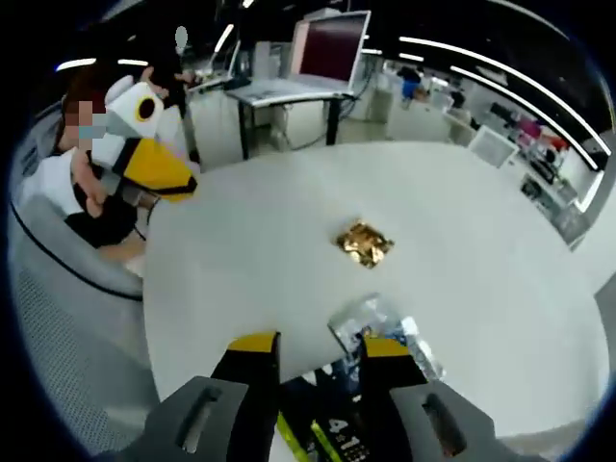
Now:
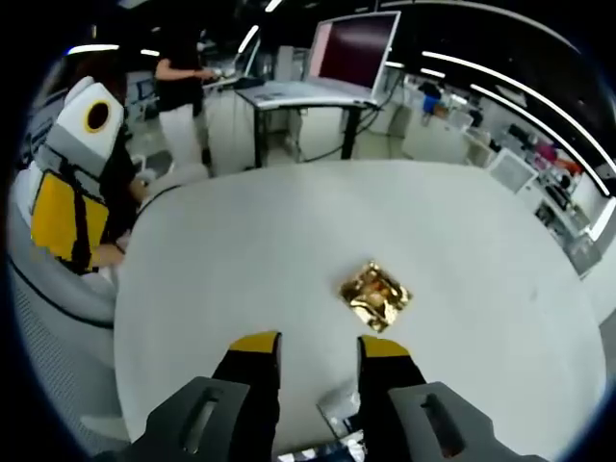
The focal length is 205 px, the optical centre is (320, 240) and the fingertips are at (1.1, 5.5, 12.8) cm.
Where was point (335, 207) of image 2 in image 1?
[326, 183]
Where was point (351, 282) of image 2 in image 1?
[343, 234]
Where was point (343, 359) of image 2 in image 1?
[344, 289]
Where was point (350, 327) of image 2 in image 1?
[346, 267]
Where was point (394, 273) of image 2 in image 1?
[377, 228]
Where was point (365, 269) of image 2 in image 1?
[354, 224]
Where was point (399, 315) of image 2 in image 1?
[385, 256]
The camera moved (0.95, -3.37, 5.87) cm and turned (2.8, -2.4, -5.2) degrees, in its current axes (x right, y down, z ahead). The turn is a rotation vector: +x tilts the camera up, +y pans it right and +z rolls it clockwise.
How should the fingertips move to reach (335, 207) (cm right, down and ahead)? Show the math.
Same point in image 1: (326, 183)
Lens distortion: too large to triangulate
Depth ~ 28.6 cm
Right of the camera = (x - centre x) * depth / focal length = (335 - 320) * 28.6 / 205 = 2.1 cm
Down from the camera = (y - centre y) * depth / focal length = (207 - 240) * 28.6 / 205 = -4.6 cm
Offset = (right, down, depth) - fingertips = (2.1, -4.6, 28.6) - (1.1, 5.5, 12.8) = (1.0, -10.1, 15.8) cm
Would the fingertips close on that exact spot? no
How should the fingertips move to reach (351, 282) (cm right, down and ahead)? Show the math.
Same point in image 1: (343, 234)
Lens distortion: small
Without the rotation = (343, 234) rotated by (-2.8, 2.4, 5.2) degrees = (352, 247)
Disparity in y = 247 - 282 = -35 px
Pixels from centre = 247 - 240 = 7 px
Depth = (focal length * move down - pixels from centre * move ahead) / disparity = (205 * (-3.37) - 7 * 5.87) / (-35) = (-690.85 - 41.09) / (-35) = -731.94 / (-35) = 20.9 cm
Right of the camera = (x - centre x) * depth / focal length = (351 - 320) * 20.9 / 205 = 3.2 cm
Down from the camera = (y - centre y) * depth / focal length = (282 - 240) * 20.9 / 205 = 4.3 cm
Offset = (right, down, depth) - fingertips = (3.2, 4.3, 20.9) - (1.1, 5.5, 12.8) = (2.1, -1.2, 8.1) cm
Would the fingertips close on that exact spot? no
